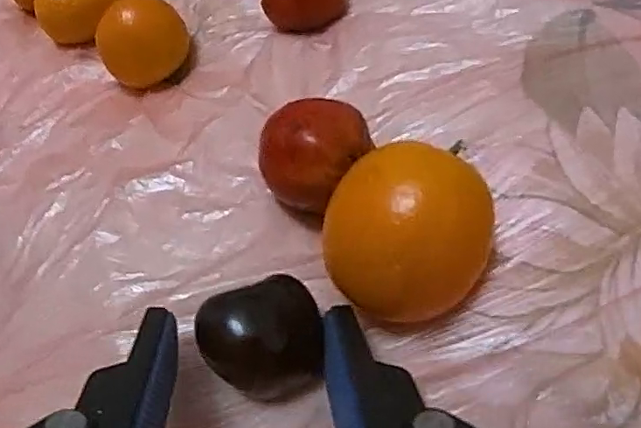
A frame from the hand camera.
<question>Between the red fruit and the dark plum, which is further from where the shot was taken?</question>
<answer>The red fruit.</answer>
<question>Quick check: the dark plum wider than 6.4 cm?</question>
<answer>No.</answer>
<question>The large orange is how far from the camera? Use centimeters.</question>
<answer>10.5 cm.</answer>
